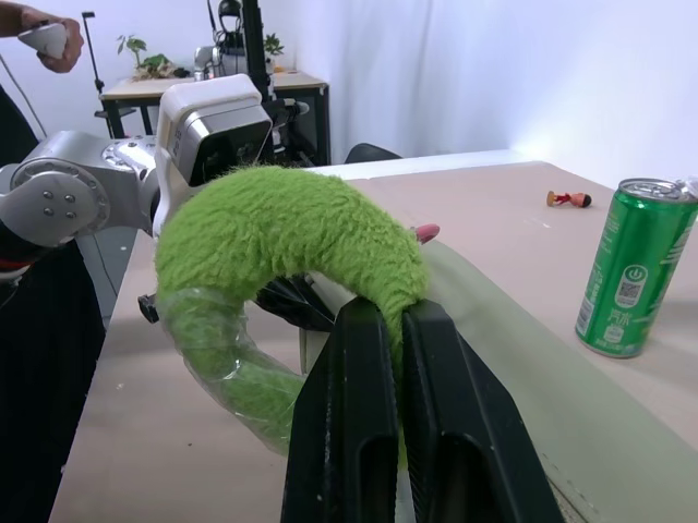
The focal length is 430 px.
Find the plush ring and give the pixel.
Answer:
(274, 229)

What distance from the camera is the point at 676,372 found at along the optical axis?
33.3 centimetres

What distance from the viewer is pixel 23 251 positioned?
10.90 inches

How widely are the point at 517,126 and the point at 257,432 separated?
0.930 meters

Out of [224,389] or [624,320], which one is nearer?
[224,389]

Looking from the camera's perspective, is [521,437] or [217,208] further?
[217,208]

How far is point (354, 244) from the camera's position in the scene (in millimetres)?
91

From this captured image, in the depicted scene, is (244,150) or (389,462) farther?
(244,150)

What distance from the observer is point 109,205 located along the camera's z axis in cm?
27.2

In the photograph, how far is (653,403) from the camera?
0.307m

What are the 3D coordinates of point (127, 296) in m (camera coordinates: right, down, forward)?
(-0.234, 0.038, 0.463)

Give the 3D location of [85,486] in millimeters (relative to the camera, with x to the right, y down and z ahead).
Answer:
(-162, 141, 267)

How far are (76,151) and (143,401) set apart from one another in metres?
0.187

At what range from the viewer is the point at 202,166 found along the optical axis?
202mm

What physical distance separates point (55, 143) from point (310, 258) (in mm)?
255

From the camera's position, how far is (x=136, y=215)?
27.6cm

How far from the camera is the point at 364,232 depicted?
0.091m

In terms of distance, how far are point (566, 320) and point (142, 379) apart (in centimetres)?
37.4
